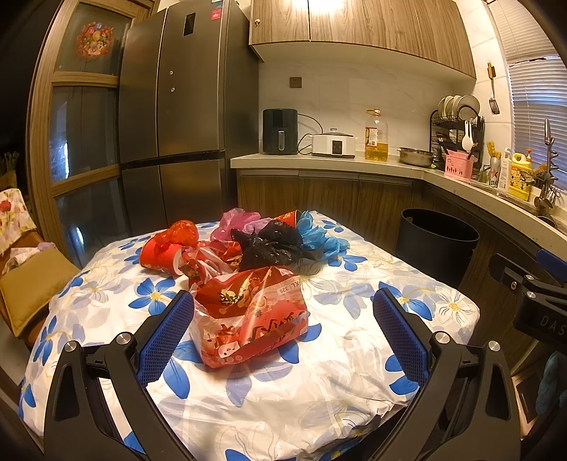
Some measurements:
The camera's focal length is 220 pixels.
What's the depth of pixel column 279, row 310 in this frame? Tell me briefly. 23.1 cm from the camera.
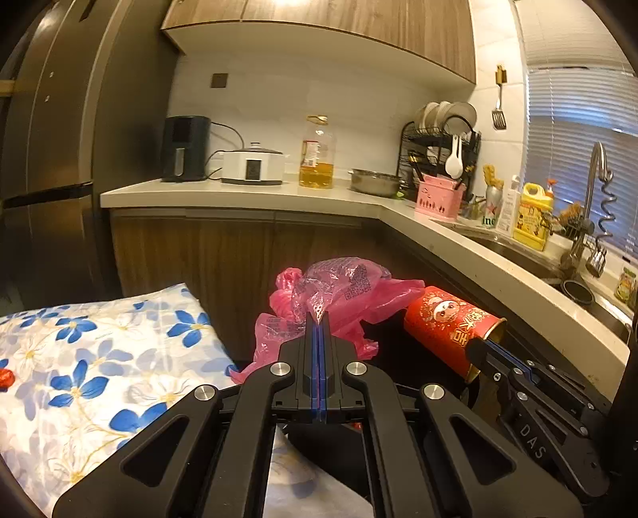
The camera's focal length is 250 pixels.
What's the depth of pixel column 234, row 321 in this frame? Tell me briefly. 87.9 cm from the camera.
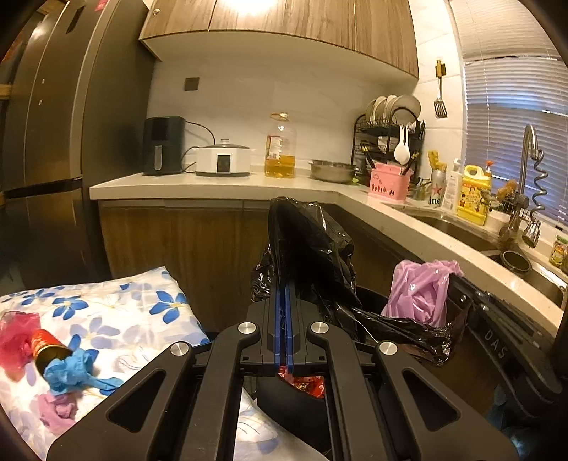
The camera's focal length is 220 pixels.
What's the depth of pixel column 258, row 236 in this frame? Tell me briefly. 81.8 cm from the camera.
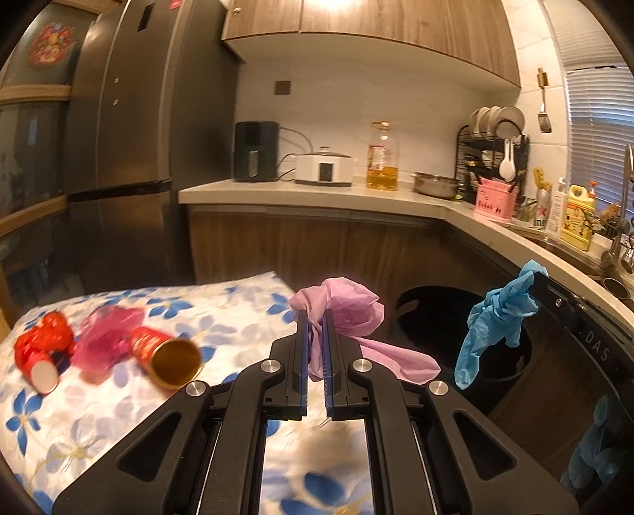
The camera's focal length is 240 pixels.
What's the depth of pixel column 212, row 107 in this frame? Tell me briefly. 91.9 cm from the camera.
